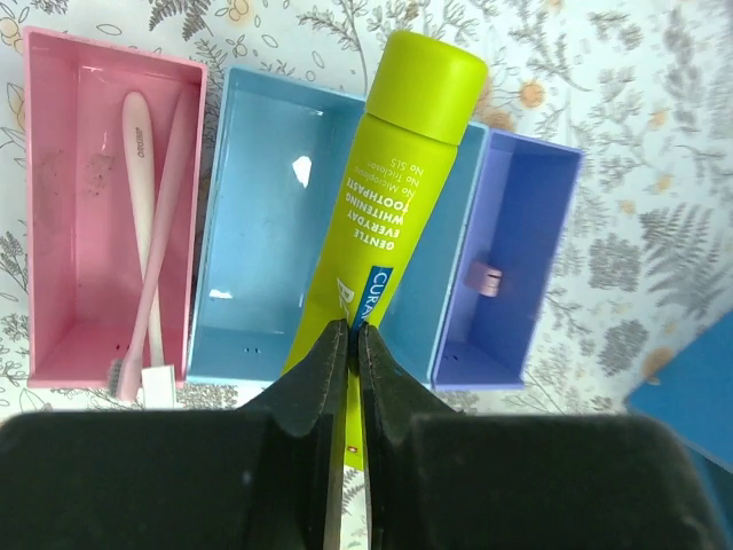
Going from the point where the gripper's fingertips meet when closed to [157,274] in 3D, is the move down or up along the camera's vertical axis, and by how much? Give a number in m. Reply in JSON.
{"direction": "up", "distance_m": 0.021}

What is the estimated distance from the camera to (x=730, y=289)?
471 millimetres

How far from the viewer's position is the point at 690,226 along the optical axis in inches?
16.89

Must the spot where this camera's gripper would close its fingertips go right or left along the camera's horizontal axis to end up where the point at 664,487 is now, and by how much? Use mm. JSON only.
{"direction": "right", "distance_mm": 23}

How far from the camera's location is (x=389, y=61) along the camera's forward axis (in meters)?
0.114

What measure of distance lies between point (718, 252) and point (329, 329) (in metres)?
0.493

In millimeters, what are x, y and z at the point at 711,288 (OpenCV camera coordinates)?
(369, 9, 462)

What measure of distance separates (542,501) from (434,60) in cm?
10.4

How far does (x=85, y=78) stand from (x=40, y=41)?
6.2cm

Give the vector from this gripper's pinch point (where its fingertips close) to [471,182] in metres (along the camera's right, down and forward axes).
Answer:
(0.069, -0.076, 0.120)

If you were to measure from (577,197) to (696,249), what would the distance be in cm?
16.5

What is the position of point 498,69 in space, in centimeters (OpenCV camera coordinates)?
(10.4, -15.5, 32.9)

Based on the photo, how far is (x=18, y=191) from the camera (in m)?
0.262

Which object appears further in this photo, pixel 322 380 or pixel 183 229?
pixel 183 229

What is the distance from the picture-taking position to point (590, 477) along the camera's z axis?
3.1 centimetres

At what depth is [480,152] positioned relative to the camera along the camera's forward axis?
0.263 meters

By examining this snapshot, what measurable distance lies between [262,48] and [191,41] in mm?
42

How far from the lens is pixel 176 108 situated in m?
0.263

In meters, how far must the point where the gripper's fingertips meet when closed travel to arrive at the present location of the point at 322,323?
0.012

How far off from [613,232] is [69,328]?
17.08 inches

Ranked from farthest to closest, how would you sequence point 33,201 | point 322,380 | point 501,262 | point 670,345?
point 670,345
point 501,262
point 33,201
point 322,380

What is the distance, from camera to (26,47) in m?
0.188

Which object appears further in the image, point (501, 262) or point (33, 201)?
point (501, 262)

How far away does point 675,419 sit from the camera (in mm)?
423

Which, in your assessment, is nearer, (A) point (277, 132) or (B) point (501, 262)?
(A) point (277, 132)

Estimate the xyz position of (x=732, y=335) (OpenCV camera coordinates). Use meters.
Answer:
(0.387, 0.058, 0.458)

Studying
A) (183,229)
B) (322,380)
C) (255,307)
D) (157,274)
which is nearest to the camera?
(322,380)
